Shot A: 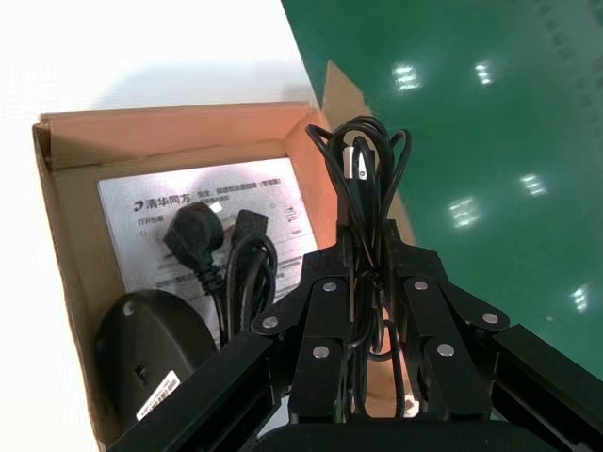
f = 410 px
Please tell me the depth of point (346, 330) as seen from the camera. The depth is 95 millimeters.
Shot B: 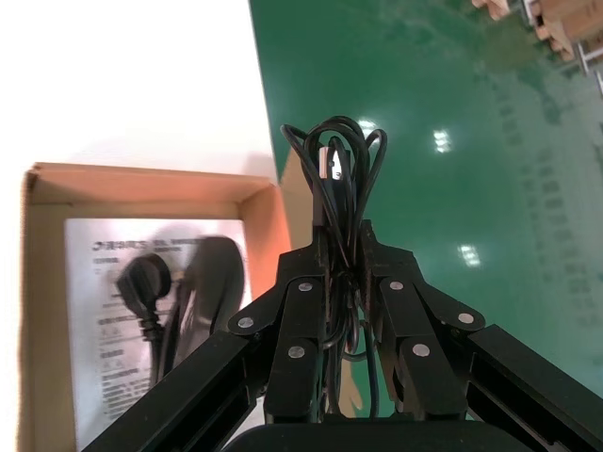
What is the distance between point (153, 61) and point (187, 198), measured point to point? 110 millimeters or so.
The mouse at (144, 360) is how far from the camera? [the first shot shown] 185 millimeters, roughly.
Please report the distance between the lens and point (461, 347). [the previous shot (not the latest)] It's about 85 millimeters away.
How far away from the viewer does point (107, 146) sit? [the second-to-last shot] Depth: 223 millimeters.
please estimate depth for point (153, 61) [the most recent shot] About 314 millimeters from the camera.
